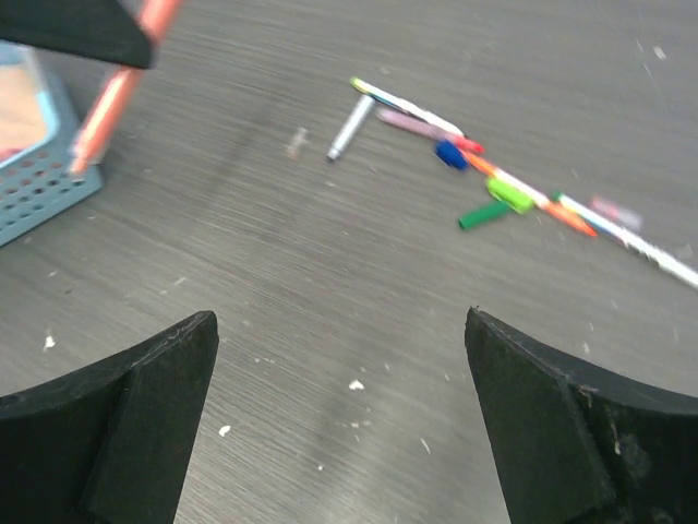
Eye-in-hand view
Suppose you trimmed away the left half of the picture. Would most of the tan cloth at [23, 126] remain?
no
Facing the same way as the lens, would the light blue plastic basket at [37, 190] be off to your right or left?
left
If the light blue plastic basket at [37, 190] must end up exactly halfway across the photo, which way does it travel, right or left?
right
